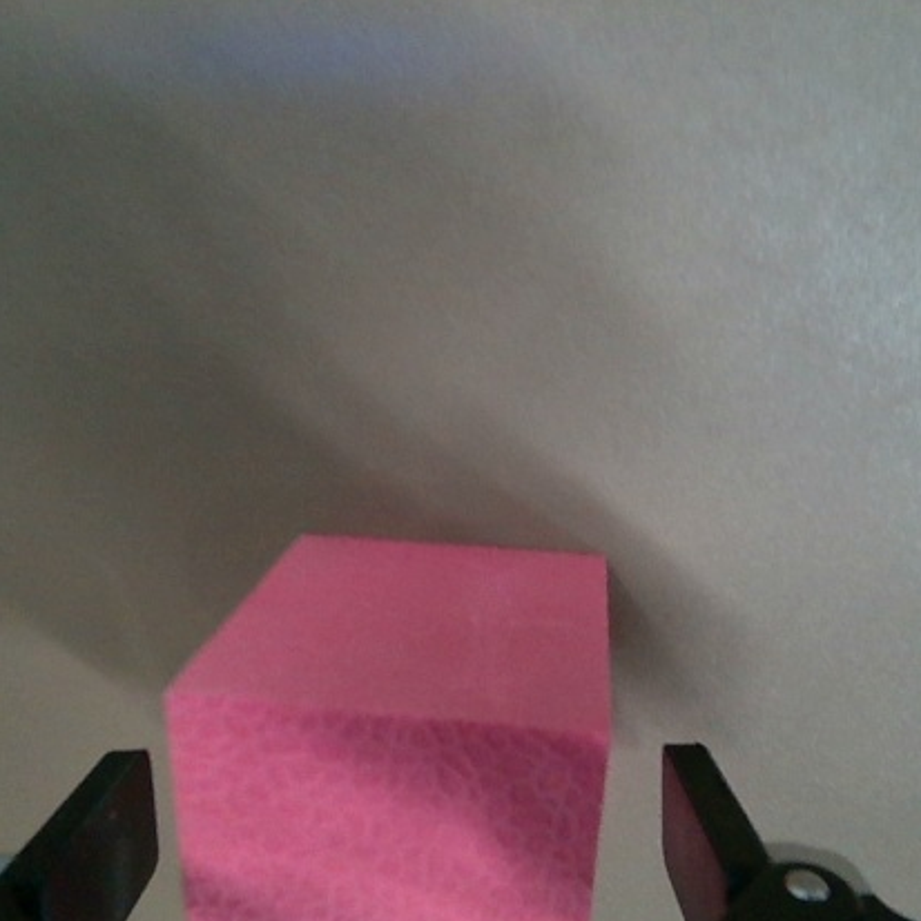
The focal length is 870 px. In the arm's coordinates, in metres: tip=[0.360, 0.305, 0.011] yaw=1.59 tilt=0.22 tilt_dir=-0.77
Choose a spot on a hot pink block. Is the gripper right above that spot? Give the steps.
Hot pink block: pixel (393, 777)
Where the gripper would land: (410, 761)
Error right in the image ≈ 0.008 m
Error up in the image ≈ 0.029 m
Image right, in the arm's axes = (cos(yaw), sin(yaw)) = (cos(1.59), sin(1.59)) = (-0.019, 1.000)
Image up, in the arm's axes = (-sin(yaw), cos(yaw)) = (-1.000, -0.019)
Move = error right · image right + error up · image up = 0.008 · (-0.019, 1.000) + 0.029 · (-1.000, -0.019) = (-0.029, 0.007) m
Goal = tip + move = (0.360, 0.305) + (-0.029, 0.007) = (0.331, 0.312) m
Length of the move = √((-0.029)² + 0.007²) = 0.030 m
Lined up (within 0.02 m)? 0.030 ≥ 0.02, so no
